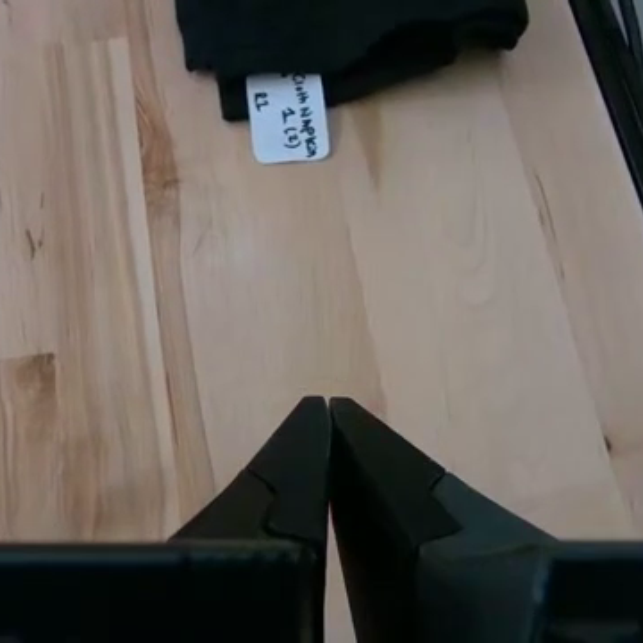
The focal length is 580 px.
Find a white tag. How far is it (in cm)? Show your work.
Pixel: (286, 95)
Opposite edges: (284, 76), (293, 161)
Apparent span = √((293 − 284)² + (161 − 76)²) = 85 px
Actual span ≈ 4.1 cm
Depth = focal length × actual span ÷ apparent span = 580 × 4.1 ÷ 85 = 28.0 cm
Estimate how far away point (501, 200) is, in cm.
26.5
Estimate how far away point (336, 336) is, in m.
0.244
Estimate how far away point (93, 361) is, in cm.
23.7
